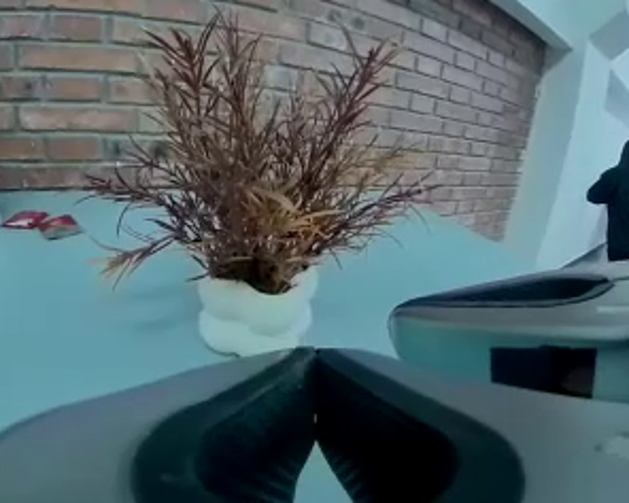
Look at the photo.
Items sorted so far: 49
How far away from the viewer does pixel x=64, y=130 sit (cm)?
Answer:
~48.9 centimeters
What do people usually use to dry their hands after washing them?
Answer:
A towel
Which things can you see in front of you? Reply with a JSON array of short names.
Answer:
["plant", "pot", "table", "brick wall", "red packets", "gripper", "person in dark clothing"]
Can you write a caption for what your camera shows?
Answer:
A bushy potted plant stands on a pale surface beside a brick wall, seen from just behind a gripper.
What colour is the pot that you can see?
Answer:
The pot is white.
depth from camera for pixel x=368, y=247
I need it in cm.
Answer:
~51.6 centimeters
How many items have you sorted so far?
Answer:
I have sorted 49 items so far.
Seen from the camera, which is farther off, the pot at x=258, y=310 or pixel x=521, y=243?
Answer:
pixel x=521, y=243
